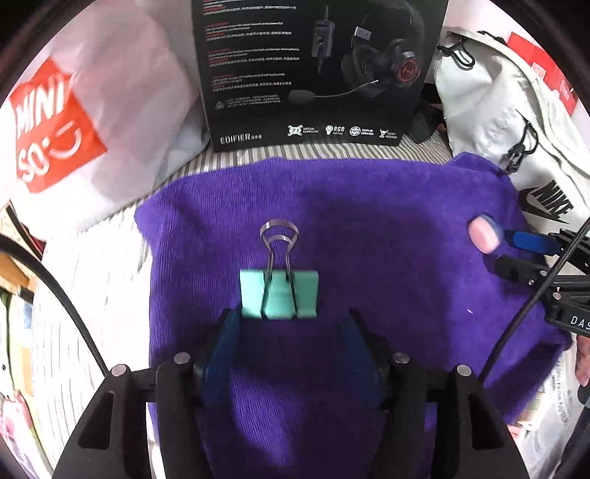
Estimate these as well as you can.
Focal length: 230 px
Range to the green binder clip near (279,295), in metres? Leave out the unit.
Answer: 0.118
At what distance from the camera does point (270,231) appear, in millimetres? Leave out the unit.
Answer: 150
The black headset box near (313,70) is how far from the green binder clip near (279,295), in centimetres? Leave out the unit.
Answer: 17.4
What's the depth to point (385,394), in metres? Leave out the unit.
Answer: 0.060
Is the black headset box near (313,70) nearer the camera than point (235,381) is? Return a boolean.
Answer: False
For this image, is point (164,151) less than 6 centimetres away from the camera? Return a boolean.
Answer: False
